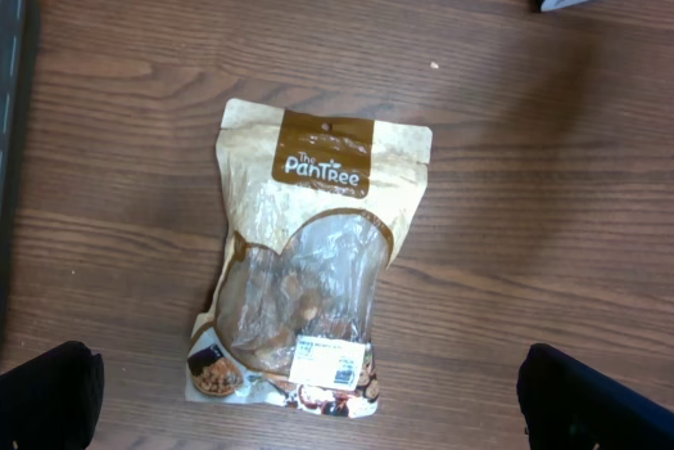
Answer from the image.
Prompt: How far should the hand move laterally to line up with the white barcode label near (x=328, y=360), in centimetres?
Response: Right 2.0cm

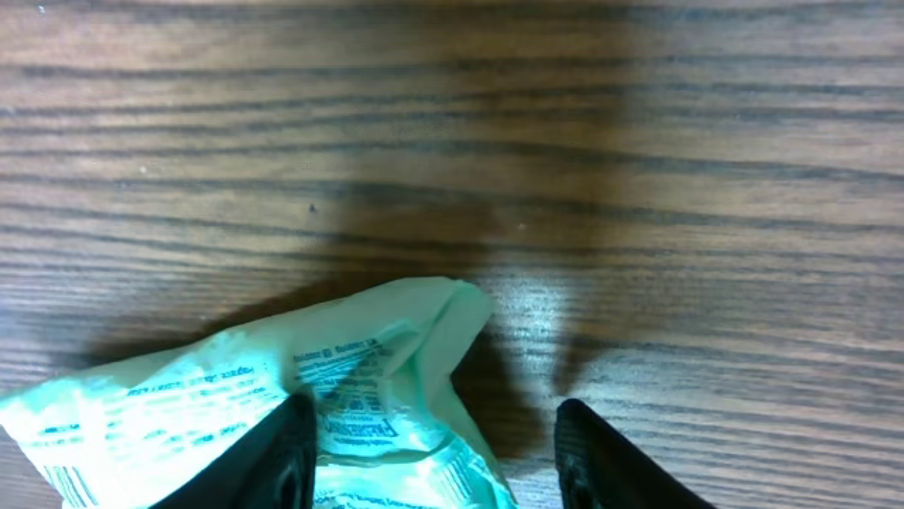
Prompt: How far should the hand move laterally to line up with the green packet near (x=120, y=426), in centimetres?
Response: Left 7.2cm

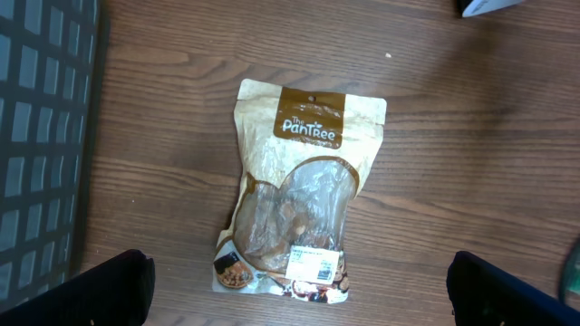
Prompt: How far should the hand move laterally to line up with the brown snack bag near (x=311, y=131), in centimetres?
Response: Right 1.8cm

